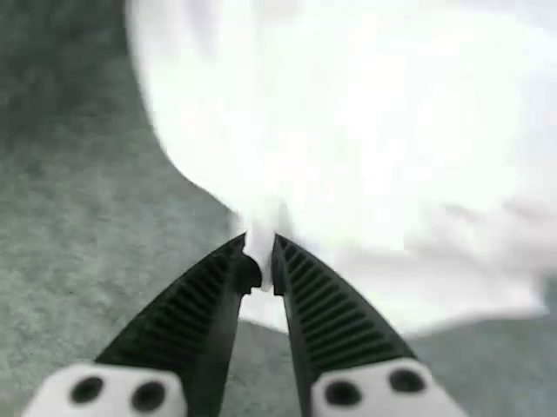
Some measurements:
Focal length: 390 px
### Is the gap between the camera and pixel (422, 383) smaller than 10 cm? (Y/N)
Y

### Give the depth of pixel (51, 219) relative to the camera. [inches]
6.4 in

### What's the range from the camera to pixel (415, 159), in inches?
5.9 in

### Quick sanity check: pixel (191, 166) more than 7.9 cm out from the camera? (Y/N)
Y

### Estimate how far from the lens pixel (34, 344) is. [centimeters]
19.0 cm

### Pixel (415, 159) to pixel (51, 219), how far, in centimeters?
14.6 cm

